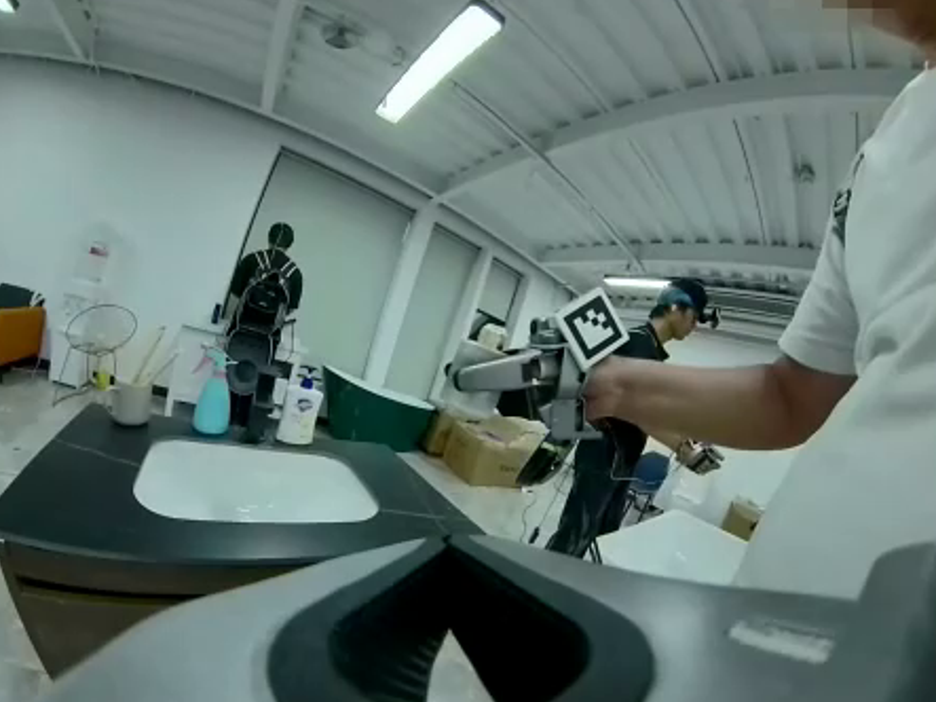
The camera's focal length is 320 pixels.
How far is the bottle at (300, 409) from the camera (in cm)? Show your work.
Real size ≈ 17.1 cm
Endpoints: (293, 442), (308, 376)
Size in pixels = √((308 - 293)² + (442 - 376)²) = 68 px
Depth = focal length × real size / size in pixels = 320 × 17.1 / 68 = 80.5 cm
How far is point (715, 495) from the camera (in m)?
2.77
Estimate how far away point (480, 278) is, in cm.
399.0
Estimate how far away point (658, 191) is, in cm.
206.6
